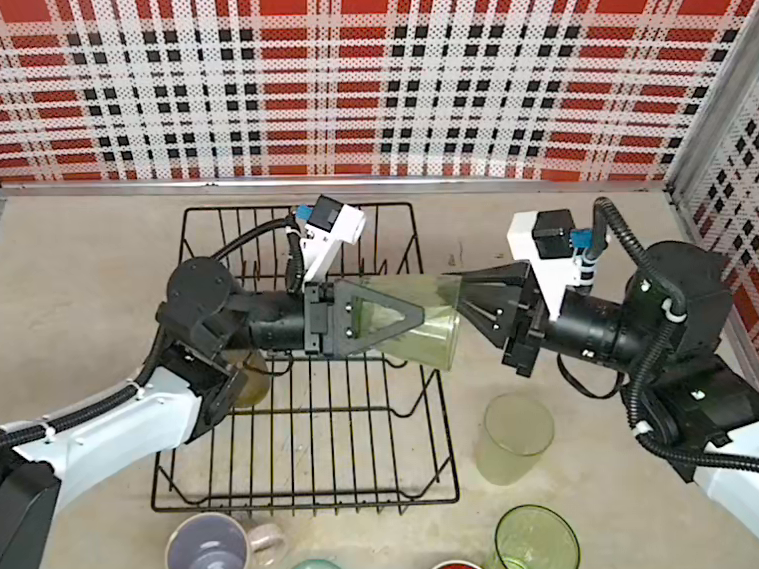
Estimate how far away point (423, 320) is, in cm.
62.1
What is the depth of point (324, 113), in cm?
119.0
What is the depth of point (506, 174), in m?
1.28
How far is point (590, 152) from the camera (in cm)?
123.7
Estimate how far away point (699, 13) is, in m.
1.04
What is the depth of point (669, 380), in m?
0.59
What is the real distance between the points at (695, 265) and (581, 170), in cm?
73.5
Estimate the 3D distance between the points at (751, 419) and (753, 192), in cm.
67.8
